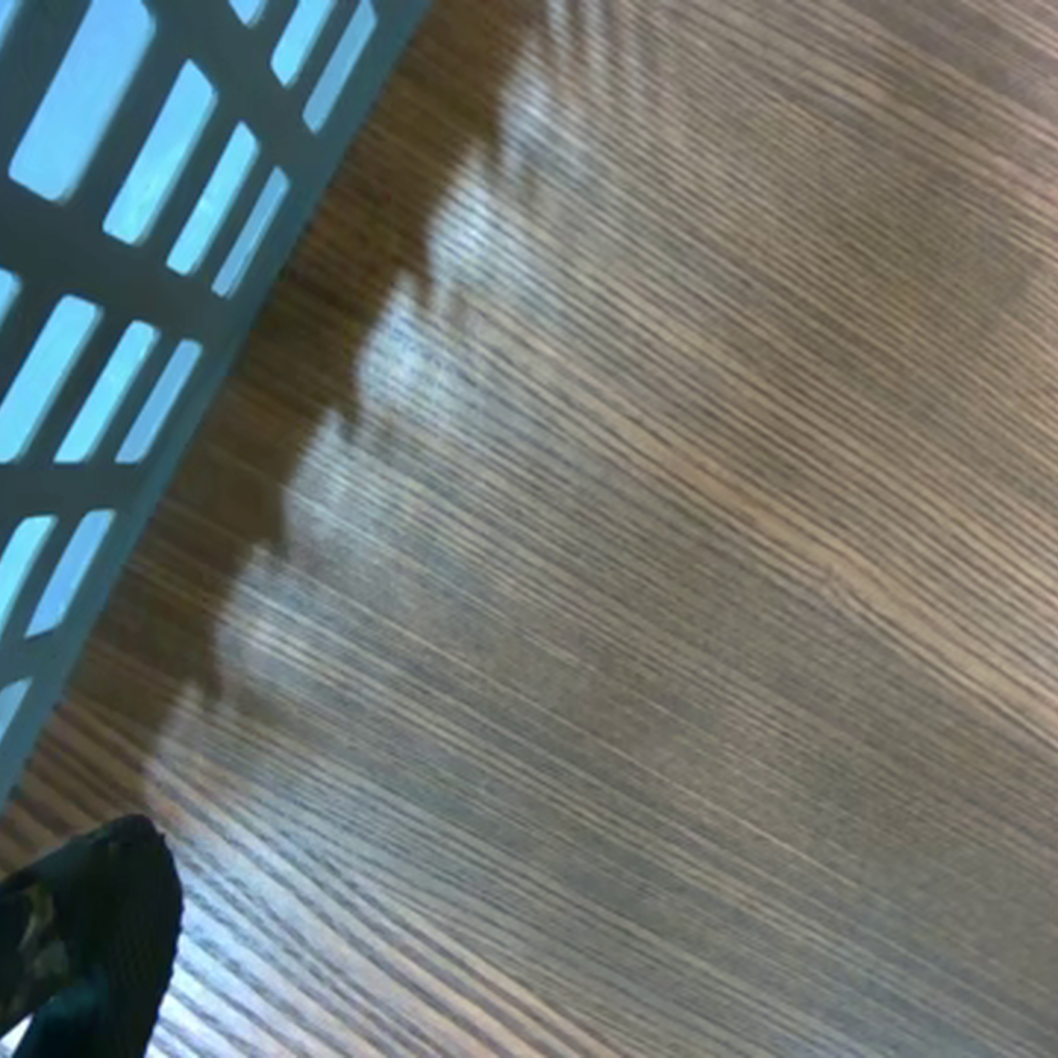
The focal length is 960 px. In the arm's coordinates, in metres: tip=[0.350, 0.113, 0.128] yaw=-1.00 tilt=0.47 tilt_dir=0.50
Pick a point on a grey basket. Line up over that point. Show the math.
Grey basket: pixel (36, 166)
Spot straight below the gripper: (651, 677)
Error right in the image ≈ -0.086 m
Error up in the image ≈ 0.084 m
Image right, in the arm's axes = (cos(yaw), sin(yaw)) = (cos(-1.00), sin(-1.00)) = (0.540, -0.841)
Image up, in the arm's axes = (-sin(yaw), cos(yaw)) = (0.841, 0.540)
Move = error right × image right + error up × image up = -0.086 × (0.540, -0.841) + 0.084 × (0.841, 0.540) = (0.024, 0.118) m
Goal = tip + move = (0.350, 0.113) + (0.024, 0.118) = (0.374, 0.231) m
Length of the move = √(0.024² + 0.118²) = 0.120 m
Lined up to begin with (within 0.02 m)? 0.120 ≥ 0.02, so no
